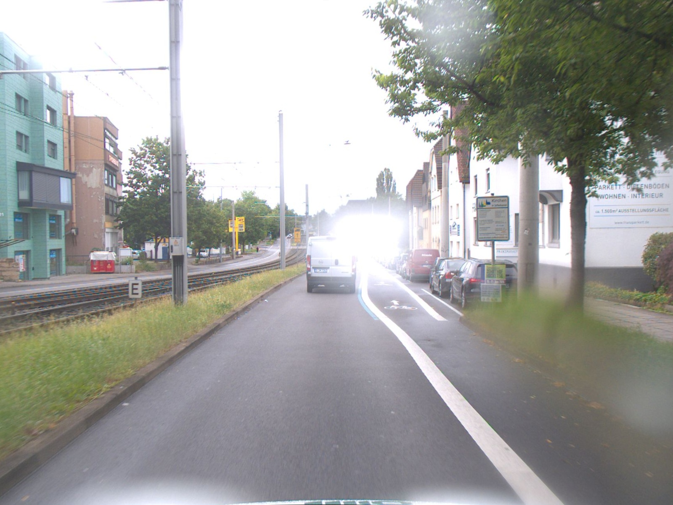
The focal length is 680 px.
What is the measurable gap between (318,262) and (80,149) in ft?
182

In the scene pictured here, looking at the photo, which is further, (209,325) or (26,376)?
(209,325)

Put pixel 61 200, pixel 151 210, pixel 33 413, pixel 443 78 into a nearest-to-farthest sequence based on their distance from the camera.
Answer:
pixel 33 413, pixel 443 78, pixel 61 200, pixel 151 210

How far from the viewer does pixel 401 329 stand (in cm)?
1457

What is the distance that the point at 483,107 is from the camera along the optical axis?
11.2 m

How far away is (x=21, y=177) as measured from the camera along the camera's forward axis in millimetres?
53504

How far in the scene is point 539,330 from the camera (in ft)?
39.1

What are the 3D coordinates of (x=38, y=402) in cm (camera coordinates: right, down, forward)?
(-261, 125, 589)

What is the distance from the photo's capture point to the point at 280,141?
149 ft

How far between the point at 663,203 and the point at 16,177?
46.3 metres

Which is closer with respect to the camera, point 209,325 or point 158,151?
point 209,325

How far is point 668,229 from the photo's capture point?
980 inches

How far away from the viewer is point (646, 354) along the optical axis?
28.8 ft

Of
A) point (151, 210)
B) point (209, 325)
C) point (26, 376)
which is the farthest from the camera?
point (151, 210)

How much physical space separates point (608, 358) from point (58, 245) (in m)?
59.5

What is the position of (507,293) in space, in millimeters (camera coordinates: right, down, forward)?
(4795, 1078, 19137)

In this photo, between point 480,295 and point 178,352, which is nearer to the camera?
point 178,352

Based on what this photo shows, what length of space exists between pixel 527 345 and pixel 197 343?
518 centimetres

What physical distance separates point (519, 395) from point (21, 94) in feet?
183

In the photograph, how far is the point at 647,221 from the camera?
2494cm

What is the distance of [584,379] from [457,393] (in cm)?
154

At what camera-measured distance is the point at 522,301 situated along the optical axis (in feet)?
54.9

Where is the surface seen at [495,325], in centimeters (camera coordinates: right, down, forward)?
(306, 134, 1319)
